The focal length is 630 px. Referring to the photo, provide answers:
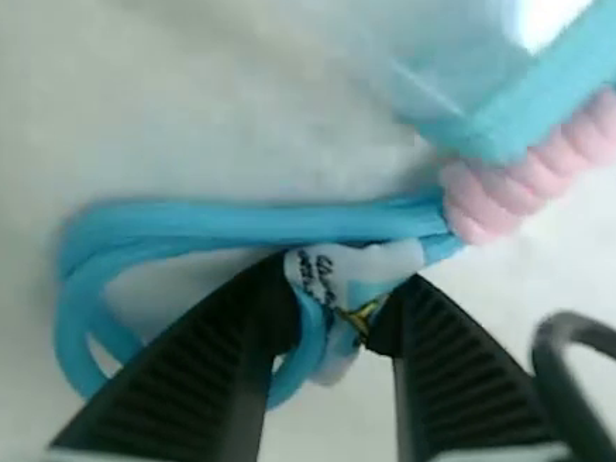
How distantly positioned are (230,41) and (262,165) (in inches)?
1.10

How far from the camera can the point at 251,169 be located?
14.1 centimetres

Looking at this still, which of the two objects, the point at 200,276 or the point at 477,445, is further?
the point at 200,276

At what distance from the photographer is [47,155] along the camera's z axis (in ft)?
0.45

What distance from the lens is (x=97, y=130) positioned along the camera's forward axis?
0.442 feet

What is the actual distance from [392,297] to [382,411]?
0.06 metres

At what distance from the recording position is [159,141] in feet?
0.45

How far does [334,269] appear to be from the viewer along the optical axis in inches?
4.95

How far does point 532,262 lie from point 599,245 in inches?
0.62

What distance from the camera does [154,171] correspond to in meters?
0.14

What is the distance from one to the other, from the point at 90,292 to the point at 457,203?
0.08 m

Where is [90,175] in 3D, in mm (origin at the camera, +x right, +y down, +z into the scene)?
(-46, -12, 140)

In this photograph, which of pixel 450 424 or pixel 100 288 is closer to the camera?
pixel 450 424

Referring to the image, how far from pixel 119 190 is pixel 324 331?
0.178 ft

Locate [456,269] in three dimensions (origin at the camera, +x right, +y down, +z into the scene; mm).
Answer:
(34, 9, 143)

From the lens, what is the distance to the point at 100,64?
12.8 cm

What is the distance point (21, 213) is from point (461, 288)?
0.10 m

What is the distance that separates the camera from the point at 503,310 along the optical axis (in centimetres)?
15.0

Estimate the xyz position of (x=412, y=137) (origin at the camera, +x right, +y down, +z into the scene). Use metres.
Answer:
(0.023, -0.021, 0.139)

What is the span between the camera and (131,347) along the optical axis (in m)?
0.16

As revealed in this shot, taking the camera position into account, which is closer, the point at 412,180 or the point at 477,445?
the point at 477,445
